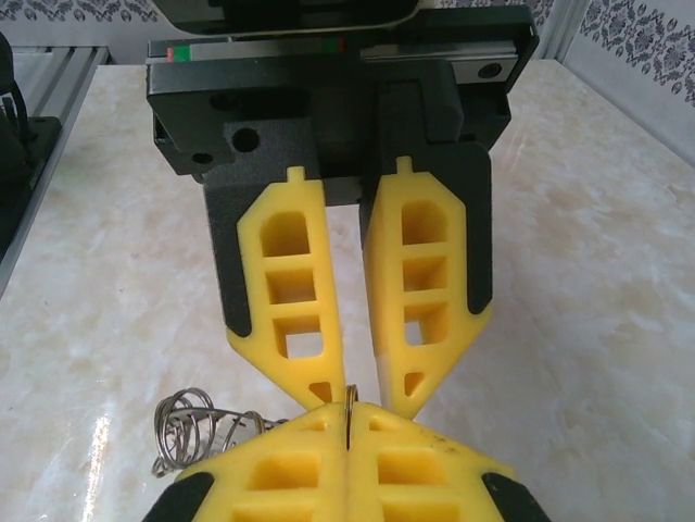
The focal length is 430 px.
Q1. Which lies at a shorter distance from the camera: pixel (5, 311) or pixel (275, 294)?
A: pixel (5, 311) B: pixel (275, 294)
A1. B: pixel (275, 294)

Q2. Which object lies further away from the lens, pixel (167, 384) or pixel (366, 457)?
A: pixel (167, 384) B: pixel (366, 457)
A2. A: pixel (167, 384)

Q3. What's the distance from my viewpoint to pixel (419, 193)?
A: 5 cm B: 2 cm C: 10 cm
A3. C: 10 cm

Q4. Give the depth of pixel (89, 448) relative to the camera.
A: 24 cm B: 14 cm
A4. A: 24 cm

